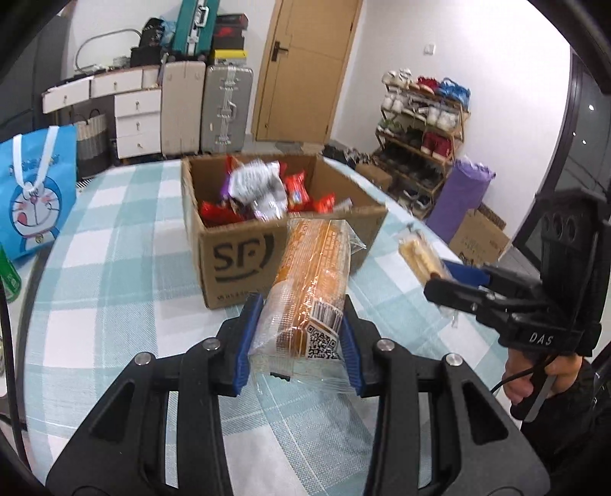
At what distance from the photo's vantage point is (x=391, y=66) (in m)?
1.966

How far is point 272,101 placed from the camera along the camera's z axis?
8.080 ft

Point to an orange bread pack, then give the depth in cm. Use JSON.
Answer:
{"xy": [313, 279], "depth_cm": 11.4}

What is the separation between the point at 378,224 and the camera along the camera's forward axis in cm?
32.4

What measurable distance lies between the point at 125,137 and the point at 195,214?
7.169 ft

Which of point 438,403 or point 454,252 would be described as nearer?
point 438,403

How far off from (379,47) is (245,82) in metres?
1.739

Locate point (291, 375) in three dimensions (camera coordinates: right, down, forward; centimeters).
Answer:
(-0.3, 6.6, 10.0)

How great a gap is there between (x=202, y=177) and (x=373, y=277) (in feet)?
1.094

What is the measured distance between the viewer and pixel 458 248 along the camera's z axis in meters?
1.500

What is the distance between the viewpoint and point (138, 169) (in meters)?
0.554

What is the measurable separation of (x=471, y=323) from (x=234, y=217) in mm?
445

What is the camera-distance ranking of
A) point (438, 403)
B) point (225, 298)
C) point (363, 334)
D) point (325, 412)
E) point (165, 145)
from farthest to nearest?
point (165, 145) → point (225, 298) → point (325, 412) → point (363, 334) → point (438, 403)

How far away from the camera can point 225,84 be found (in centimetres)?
168.1

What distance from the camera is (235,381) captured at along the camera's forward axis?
0.061 meters

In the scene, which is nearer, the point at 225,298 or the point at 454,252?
the point at 225,298

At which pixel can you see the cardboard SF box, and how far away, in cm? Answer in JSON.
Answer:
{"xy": [244, 260], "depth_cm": 24.5}

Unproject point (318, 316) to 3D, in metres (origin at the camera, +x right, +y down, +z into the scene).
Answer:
(0.009, 0.034, 0.097)

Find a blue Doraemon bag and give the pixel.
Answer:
(34, 195)

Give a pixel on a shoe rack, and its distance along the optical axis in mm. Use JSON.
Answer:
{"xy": [424, 126], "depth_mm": 1714}

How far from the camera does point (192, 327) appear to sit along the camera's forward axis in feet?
0.836
